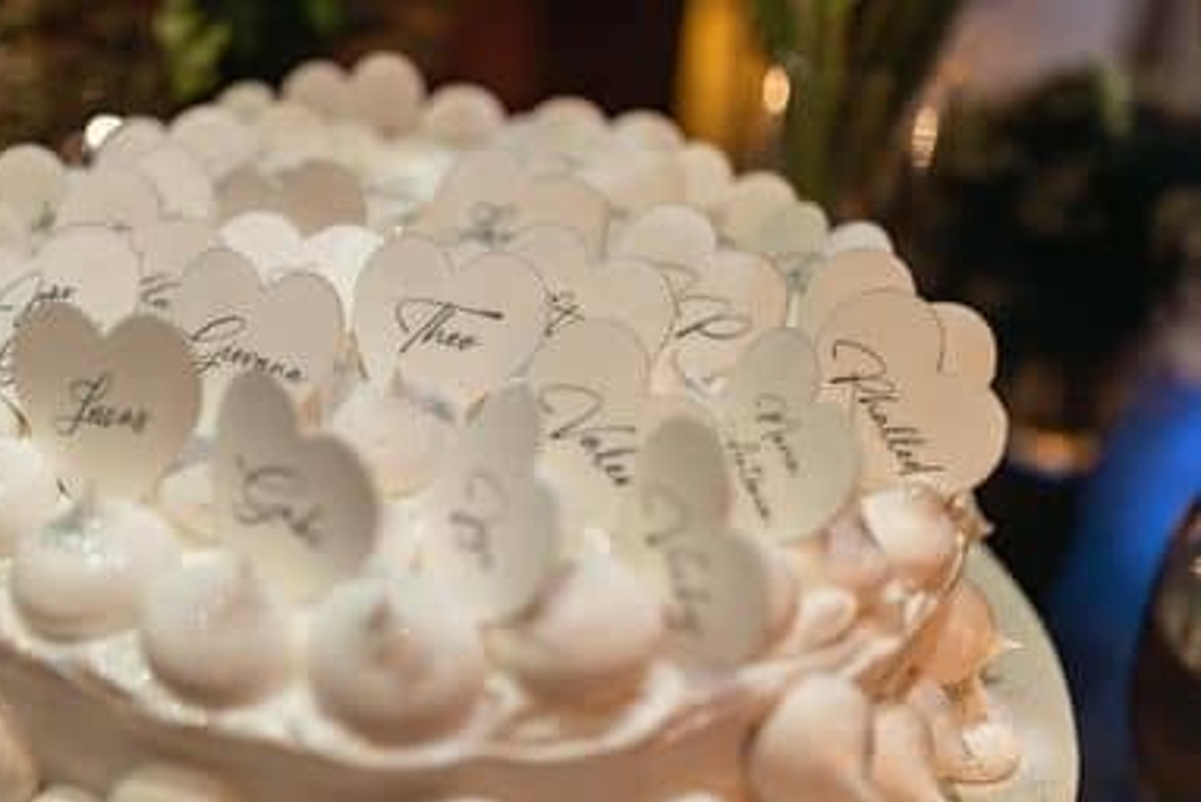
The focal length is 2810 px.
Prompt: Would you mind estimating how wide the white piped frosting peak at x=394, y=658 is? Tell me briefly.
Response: About 3 centimetres, judging by the image.

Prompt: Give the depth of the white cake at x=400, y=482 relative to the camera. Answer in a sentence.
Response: I'd estimate 59 centimetres.

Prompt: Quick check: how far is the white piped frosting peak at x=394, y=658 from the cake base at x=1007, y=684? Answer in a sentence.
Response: They're about 18 centimetres apart.

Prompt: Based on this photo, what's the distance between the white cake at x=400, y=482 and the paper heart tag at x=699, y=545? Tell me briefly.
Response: About 7 centimetres.

